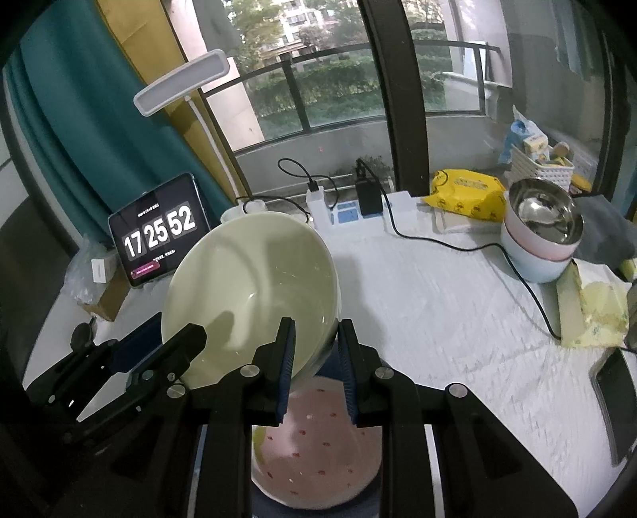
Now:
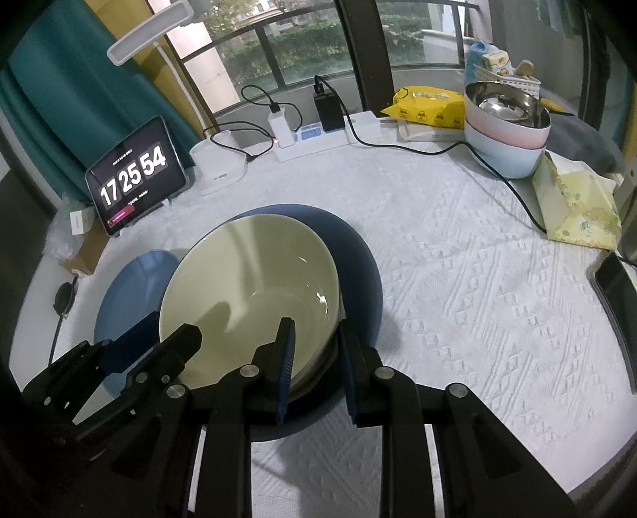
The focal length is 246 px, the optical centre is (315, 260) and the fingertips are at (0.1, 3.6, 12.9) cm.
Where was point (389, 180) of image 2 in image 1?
[425, 283]
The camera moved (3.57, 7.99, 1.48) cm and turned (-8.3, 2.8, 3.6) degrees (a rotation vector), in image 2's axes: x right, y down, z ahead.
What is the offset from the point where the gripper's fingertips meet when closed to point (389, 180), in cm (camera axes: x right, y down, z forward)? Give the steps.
Match in image 1: (425, 283)
Lens distortion: too large to triangulate
Depth by eye: about 29.4 cm
Right of the camera: about 9.6 cm
Down from the camera: about -10.2 cm
From the fingertips = (right, down, depth) - fingertips = (9.6, -10.2, 29.4) - (0.1, 3.6, 12.9) = (9.5, -13.8, 16.5) cm
If I closed now, would that point be between the fingertips? no
